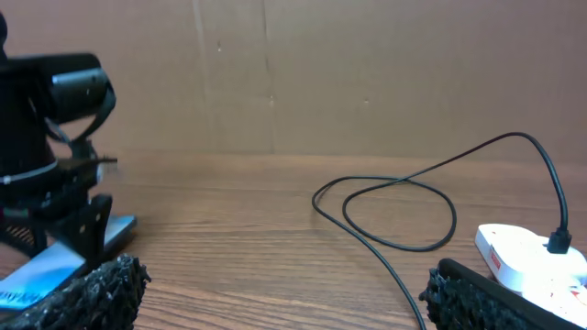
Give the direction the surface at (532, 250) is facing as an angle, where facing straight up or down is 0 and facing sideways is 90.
approximately 26 deg
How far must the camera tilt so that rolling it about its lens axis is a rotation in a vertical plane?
approximately 26 deg
